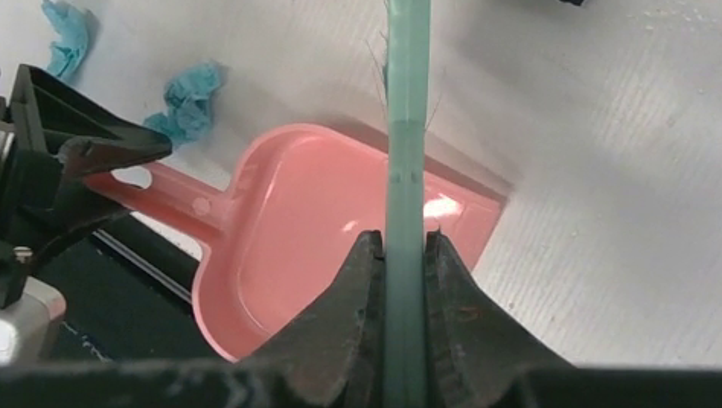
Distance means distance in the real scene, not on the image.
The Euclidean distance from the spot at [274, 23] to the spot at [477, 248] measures 6.7 inches.
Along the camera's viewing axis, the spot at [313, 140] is 14.3 inches out.
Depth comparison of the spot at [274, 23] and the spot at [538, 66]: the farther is the spot at [274, 23].
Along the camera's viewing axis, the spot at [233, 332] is 14.4 inches out.
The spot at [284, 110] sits 14.7 inches from the camera.
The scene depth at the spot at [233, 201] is 14.3 inches.
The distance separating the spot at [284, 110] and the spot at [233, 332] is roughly 4.9 inches.
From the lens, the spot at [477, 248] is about 12.9 inches away.
